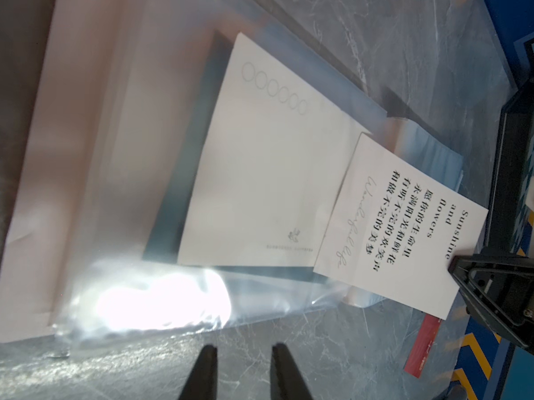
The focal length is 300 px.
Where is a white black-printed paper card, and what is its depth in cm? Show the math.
Pixel: (403, 224)
Edge pixels: (379, 294), (424, 174)
Size in the image = sqrt((424 - 379)^2 + (294 - 174)^2) = 128 px
True size: about 9.5 cm
Depth = focal length * true size / size in the image = 300 * 9.5 / 128 = 22.3 cm
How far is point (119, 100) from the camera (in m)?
0.118
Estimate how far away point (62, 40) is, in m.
0.103
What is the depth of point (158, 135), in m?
0.131
